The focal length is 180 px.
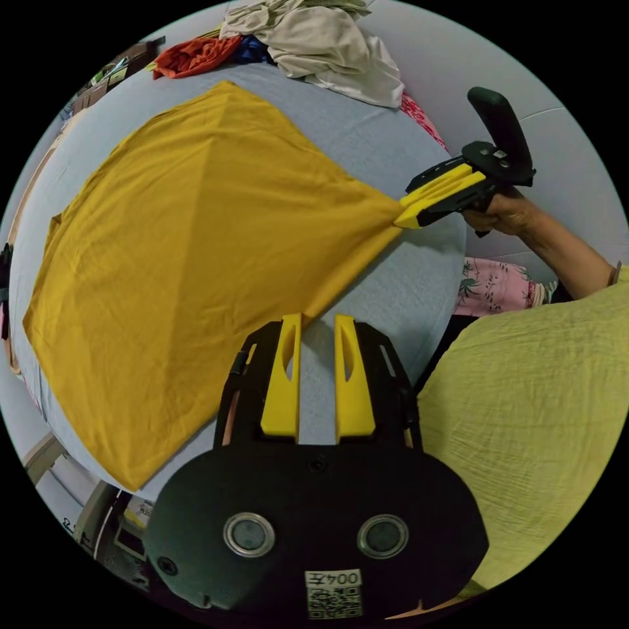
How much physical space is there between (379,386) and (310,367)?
7.0cm

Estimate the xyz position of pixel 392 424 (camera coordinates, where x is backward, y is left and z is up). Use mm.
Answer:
(-62, -29, -40)

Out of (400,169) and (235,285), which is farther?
(400,169)

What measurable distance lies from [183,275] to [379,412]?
0.142 m

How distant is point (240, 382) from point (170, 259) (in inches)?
4.09

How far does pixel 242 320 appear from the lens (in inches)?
4.84

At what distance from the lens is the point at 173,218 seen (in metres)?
0.100

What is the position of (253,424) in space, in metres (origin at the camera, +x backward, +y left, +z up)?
(-0.061, 0.025, -0.039)

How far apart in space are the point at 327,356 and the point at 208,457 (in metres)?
0.108

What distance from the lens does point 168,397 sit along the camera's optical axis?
0.108 m

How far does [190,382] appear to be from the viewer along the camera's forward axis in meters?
0.114

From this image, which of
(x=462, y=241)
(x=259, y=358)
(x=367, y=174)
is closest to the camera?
(x=259, y=358)

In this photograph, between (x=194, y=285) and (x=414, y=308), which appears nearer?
(x=194, y=285)

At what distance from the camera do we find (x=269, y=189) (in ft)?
0.386

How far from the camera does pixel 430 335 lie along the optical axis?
17.4 centimetres

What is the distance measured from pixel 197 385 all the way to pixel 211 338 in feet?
0.128

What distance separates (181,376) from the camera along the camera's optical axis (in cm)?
11.2

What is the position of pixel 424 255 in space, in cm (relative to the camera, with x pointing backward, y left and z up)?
(-16.4, -10.9, 6.8)

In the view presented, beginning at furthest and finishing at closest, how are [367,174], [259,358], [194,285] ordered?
[367,174] → [194,285] → [259,358]

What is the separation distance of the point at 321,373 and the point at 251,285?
0.275ft

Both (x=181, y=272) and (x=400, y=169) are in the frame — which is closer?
(x=181, y=272)

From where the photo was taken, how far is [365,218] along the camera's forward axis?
13.8 cm

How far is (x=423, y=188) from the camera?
0.406ft
